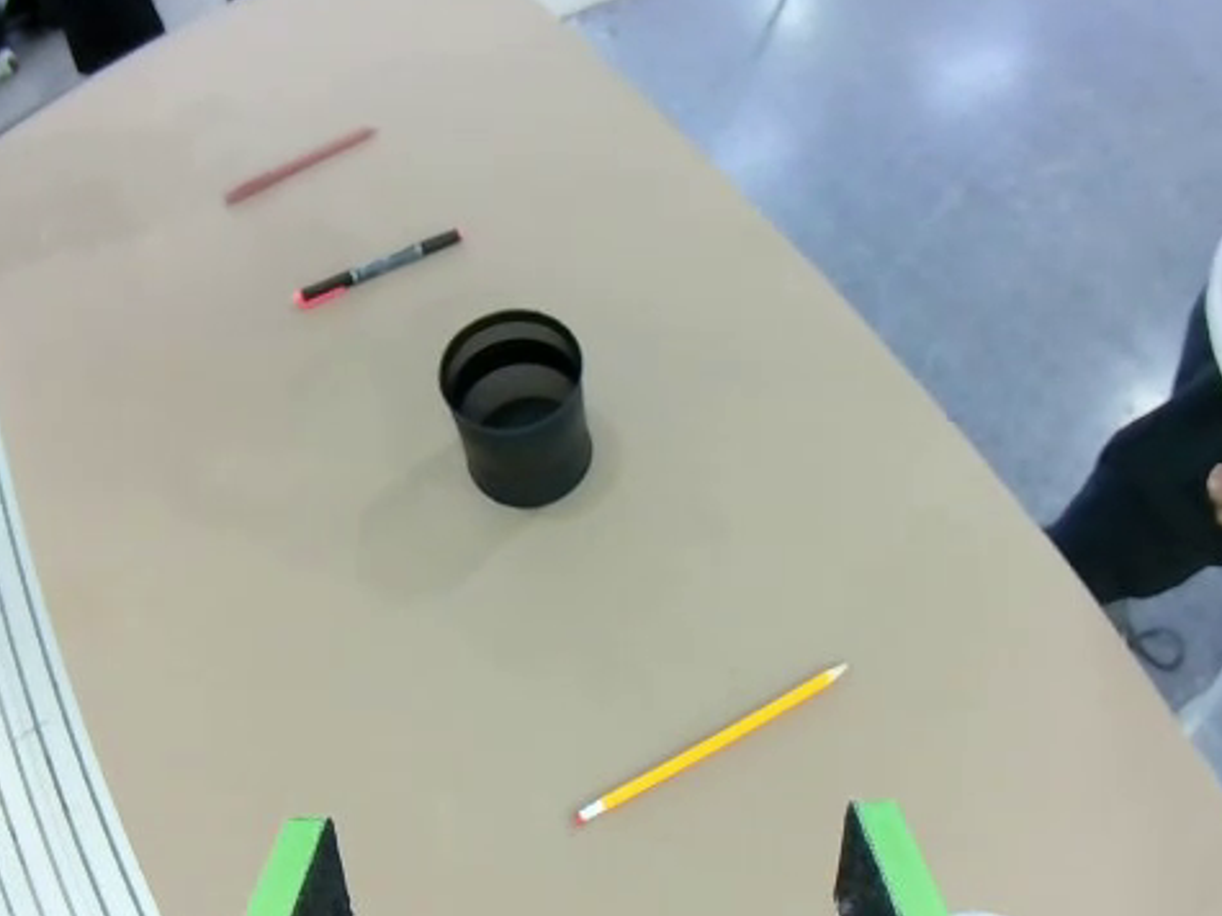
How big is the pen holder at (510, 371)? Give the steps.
Physical size ≈ 12.3 cm
Edge pixels: (505, 312), (525, 509)
Apparent size = √((525 − 505)² + (509 − 312)²) = 198 px
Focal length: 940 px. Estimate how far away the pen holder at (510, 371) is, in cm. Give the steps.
Depth = focal length × physical size ÷ apparent size = 940 × 12.3 ÷ 198 = 58.4 cm
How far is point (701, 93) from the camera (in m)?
2.019
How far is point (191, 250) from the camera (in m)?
0.700
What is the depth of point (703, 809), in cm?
51.6
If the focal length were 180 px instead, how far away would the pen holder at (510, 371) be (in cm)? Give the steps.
Depth = focal length × physical size ÷ apparent size = 180 × 12.3 ÷ 198 = 11.2 cm
